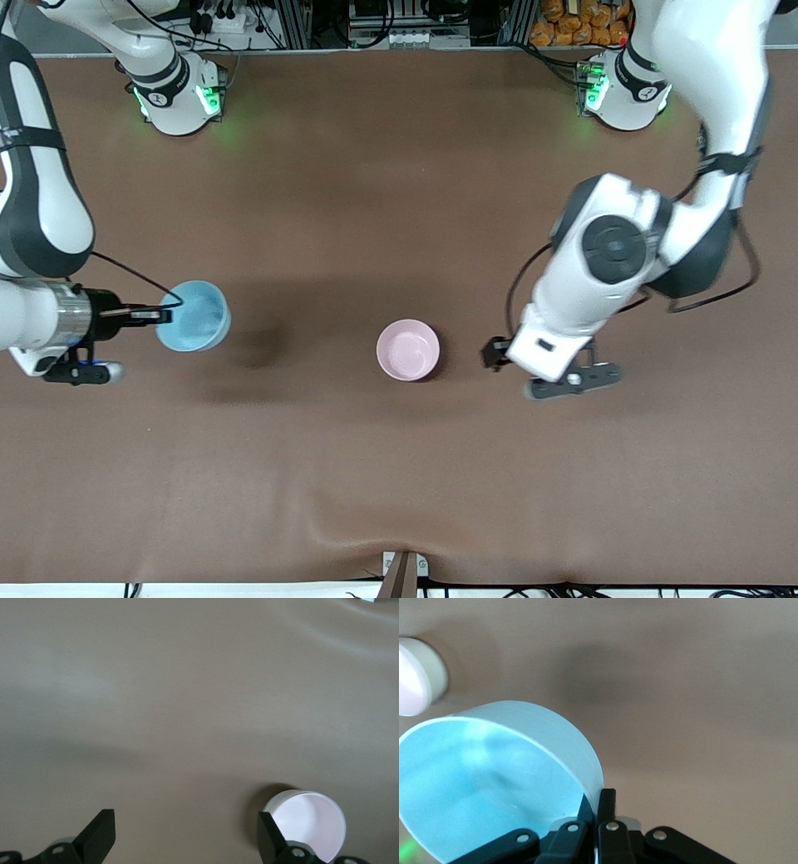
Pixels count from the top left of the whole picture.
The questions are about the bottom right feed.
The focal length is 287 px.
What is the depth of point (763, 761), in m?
0.342
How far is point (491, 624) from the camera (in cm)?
38.4
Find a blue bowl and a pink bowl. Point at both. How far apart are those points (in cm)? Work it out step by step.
Blue bowl: pixel (484, 779), depth ≈ 18.5 cm
Pink bowl: pixel (402, 673), depth ≈ 41.3 cm
Offset in the image plane ≈ 24.5 cm
Depth offset = 41.3 - 18.5 = 22.8 cm
Total distance = sqrt(offset in the image plane^2 + depth offset^2) = sqrt(24.5^2 + 22.8^2) = 33.5 cm
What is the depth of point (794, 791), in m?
0.345
